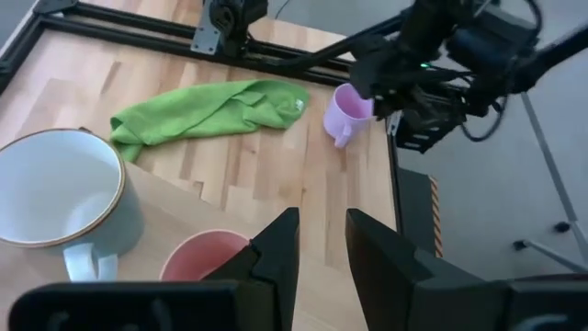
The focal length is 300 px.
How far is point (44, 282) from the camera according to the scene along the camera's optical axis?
0.28 metres

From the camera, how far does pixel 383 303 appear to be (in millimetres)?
73

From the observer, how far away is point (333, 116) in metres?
0.58

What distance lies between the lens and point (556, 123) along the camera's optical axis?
2.29 metres

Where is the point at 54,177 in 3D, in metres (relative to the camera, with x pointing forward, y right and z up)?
(0.222, -0.183, -0.007)

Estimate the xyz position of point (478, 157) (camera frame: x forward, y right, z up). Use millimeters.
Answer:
(1916, 1177, 73)

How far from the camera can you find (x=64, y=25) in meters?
0.58

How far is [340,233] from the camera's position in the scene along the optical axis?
1.751 ft

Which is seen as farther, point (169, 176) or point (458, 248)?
point (458, 248)

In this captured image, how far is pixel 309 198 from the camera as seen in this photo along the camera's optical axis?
55.0cm

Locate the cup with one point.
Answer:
(204, 260)

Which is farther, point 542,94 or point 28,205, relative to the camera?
point 542,94

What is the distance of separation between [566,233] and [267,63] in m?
2.17

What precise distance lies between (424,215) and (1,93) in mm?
1610

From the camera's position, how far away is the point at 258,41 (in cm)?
68.3

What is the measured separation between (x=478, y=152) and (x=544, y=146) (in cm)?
63.2

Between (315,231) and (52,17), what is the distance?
65.3 cm

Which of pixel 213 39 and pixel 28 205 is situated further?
pixel 213 39
